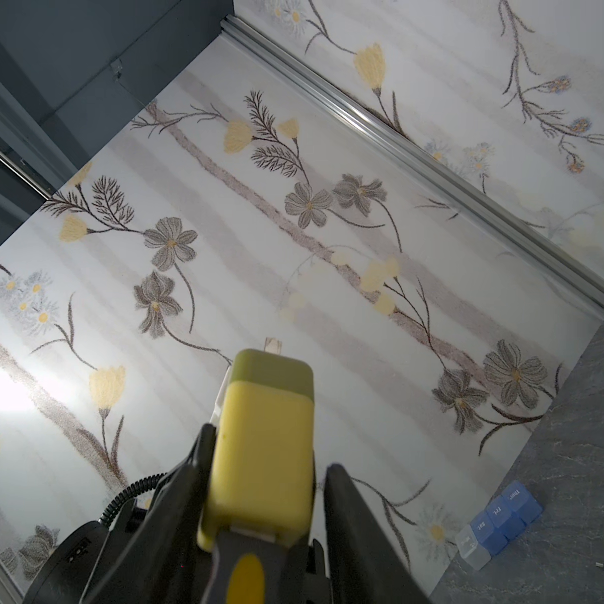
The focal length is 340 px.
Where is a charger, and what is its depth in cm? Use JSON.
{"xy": [262, 449], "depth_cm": 8.6}
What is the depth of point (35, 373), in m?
0.652
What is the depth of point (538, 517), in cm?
41.2
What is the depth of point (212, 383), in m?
0.627
